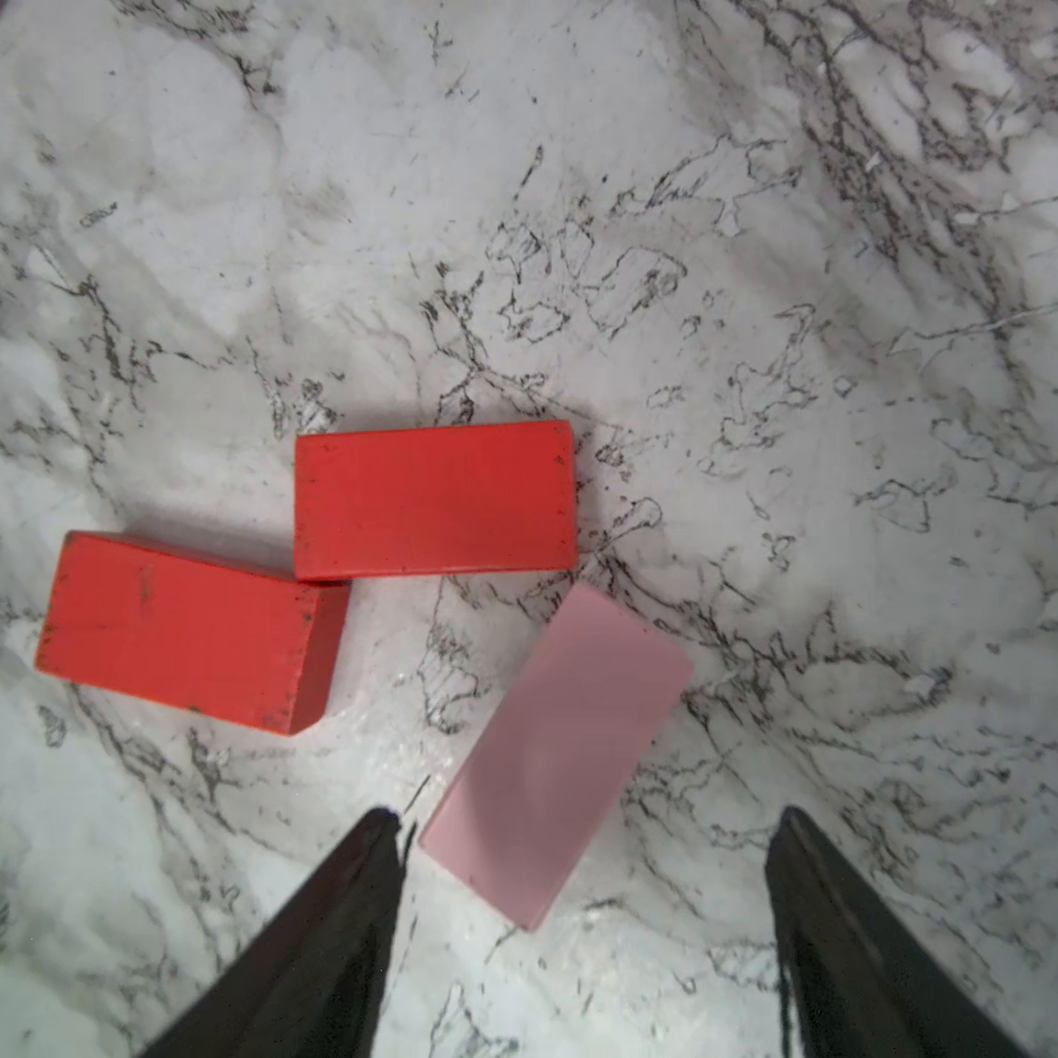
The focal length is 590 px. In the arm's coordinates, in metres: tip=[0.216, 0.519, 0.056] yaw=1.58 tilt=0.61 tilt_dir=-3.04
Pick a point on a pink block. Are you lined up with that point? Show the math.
Pink block: at (583, 714)
Spot straight below the gripper: (603, 809)
Offset right in the picture ≈ -0.005 m
Offset up in the picture ≈ 0.017 m
Picture right, in the arm's axes = (cos(yaw), sin(yaw)) = (cos(1.58), sin(1.58)) = (-0.009, 1.000)
Picture up, in the arm's axes = (-sin(yaw), cos(yaw)) = (-1.000, -0.009)
Move = offset right · picture right + offset up · picture up = -0.005 · (-0.009, 1.000) + 0.017 · (-1.000, -0.009) = (-0.017, -0.005) m
New position = tip + move = (0.216, 0.519) + (-0.017, -0.005) = (0.199, 0.514) m
Length of the move = √((-0.017)² + (-0.005)²) = 0.018 m
Lined up (within 0.02 m)? 0.018 < 0.02, so yes
